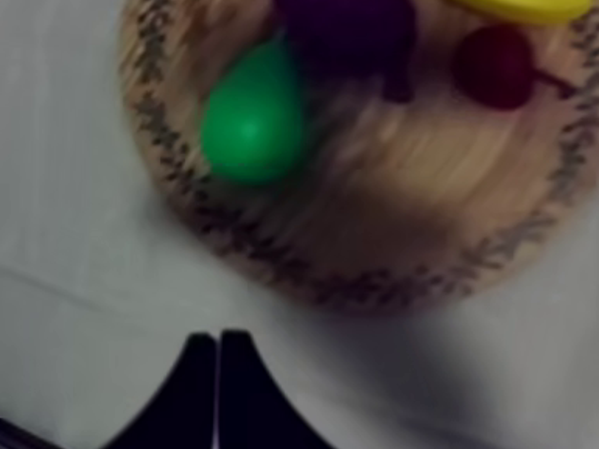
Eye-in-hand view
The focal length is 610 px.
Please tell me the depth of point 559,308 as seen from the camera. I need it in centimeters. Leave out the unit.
34.4
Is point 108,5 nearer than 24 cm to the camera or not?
nope
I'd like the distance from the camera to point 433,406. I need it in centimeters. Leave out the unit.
36.3
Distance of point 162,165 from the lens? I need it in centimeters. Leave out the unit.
36.6
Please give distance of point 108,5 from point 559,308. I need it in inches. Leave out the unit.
13.8
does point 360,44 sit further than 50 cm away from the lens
nope
